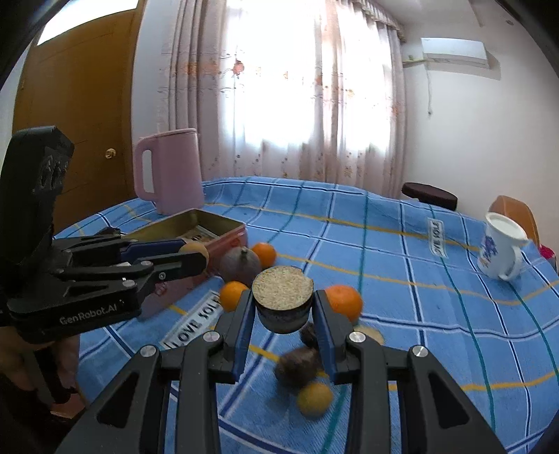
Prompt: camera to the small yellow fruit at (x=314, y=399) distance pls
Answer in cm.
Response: Looks like 11.7 cm.

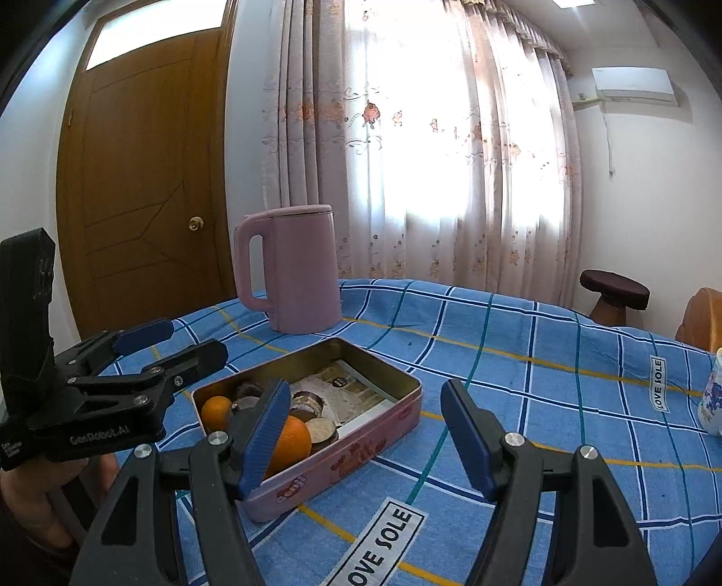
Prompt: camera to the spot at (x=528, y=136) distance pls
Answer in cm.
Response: Looks like 132.9 cm.

